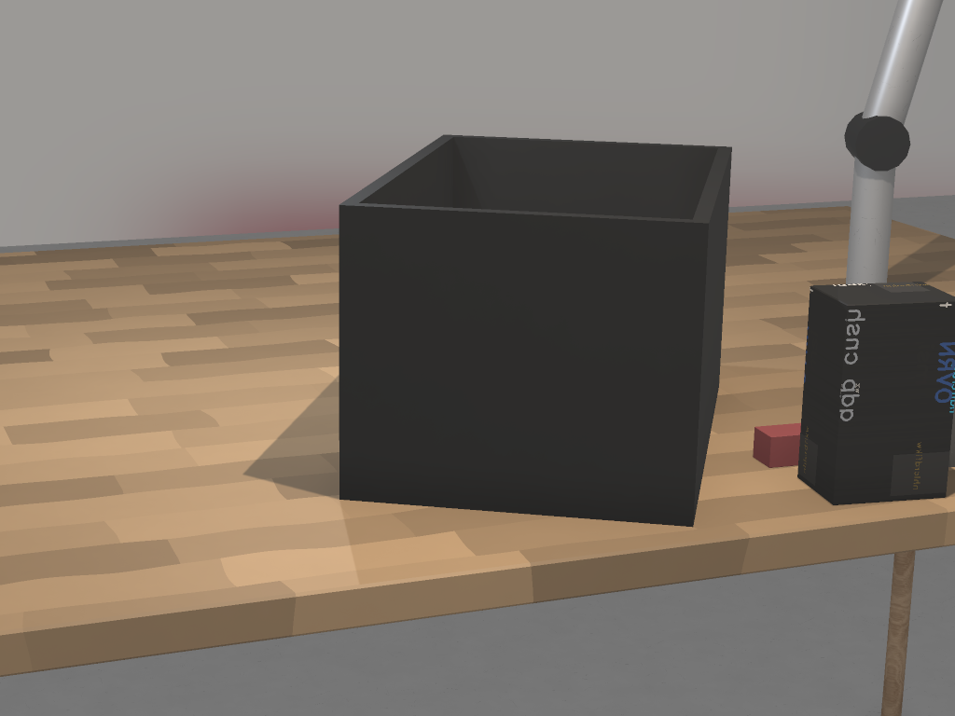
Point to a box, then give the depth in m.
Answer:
(878, 392), 1.317 m

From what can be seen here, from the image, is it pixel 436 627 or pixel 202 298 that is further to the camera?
pixel 436 627

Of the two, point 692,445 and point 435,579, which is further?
point 692,445

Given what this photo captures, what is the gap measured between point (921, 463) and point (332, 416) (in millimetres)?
494

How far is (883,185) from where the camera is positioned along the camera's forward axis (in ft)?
5.890

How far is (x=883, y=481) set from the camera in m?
1.337

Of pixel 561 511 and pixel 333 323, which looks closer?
pixel 561 511

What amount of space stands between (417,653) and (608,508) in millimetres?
1498

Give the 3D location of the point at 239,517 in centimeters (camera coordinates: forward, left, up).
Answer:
(128.4, 17.0, -11.4)

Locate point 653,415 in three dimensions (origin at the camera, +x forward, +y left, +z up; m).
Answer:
(1.267, -0.124, -0.040)

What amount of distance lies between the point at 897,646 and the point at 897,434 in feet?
4.130

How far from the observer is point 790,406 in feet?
5.204

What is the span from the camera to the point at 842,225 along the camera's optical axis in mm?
2442

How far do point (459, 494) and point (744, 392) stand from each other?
0.412m

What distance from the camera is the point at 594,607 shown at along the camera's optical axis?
2.922 meters

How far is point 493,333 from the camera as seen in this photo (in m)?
1.273

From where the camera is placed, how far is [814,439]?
1358 millimetres

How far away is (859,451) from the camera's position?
52.19 inches
